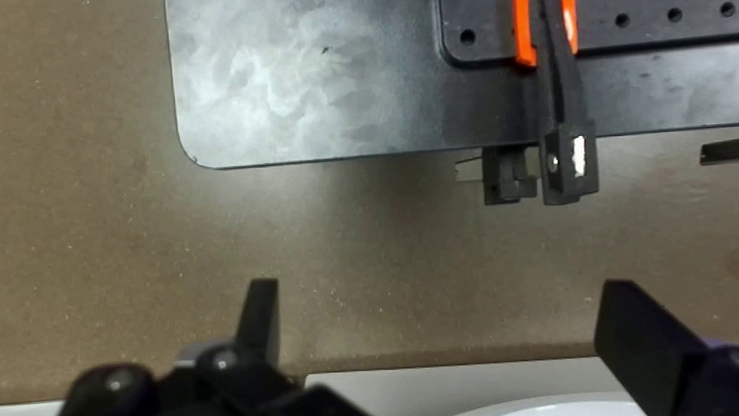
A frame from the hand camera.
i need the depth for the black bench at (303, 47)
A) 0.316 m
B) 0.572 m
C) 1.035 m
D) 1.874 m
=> A
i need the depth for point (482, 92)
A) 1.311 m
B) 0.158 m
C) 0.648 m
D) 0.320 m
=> D
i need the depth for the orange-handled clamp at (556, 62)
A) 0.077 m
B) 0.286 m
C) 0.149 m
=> B
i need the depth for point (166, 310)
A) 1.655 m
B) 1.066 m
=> B
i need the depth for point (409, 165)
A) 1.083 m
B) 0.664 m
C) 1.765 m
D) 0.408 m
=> A
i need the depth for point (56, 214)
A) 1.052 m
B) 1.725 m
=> A
